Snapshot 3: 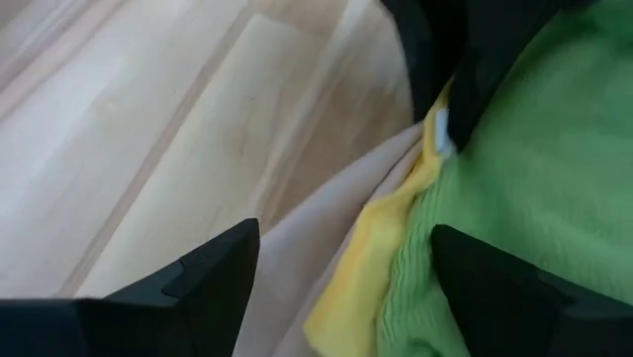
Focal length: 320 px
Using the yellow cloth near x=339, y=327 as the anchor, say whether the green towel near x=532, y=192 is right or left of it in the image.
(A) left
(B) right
B
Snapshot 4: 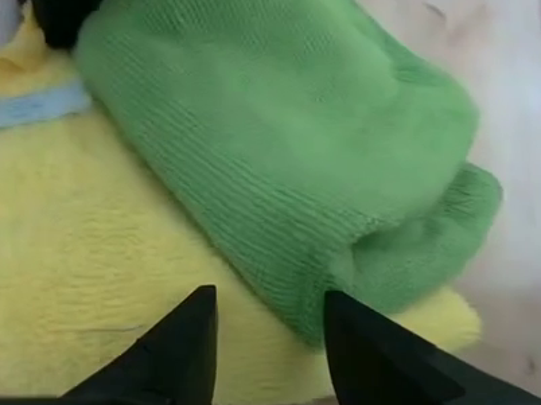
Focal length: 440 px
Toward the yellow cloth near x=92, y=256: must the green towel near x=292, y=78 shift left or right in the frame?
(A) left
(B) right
A
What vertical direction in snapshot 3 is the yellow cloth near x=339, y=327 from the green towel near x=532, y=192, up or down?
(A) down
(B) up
A
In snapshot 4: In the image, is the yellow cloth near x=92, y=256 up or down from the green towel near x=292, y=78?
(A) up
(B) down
B
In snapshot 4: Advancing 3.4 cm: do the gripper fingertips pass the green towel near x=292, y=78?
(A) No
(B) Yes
A
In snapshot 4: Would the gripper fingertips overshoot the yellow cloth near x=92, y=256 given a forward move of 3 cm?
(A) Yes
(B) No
A
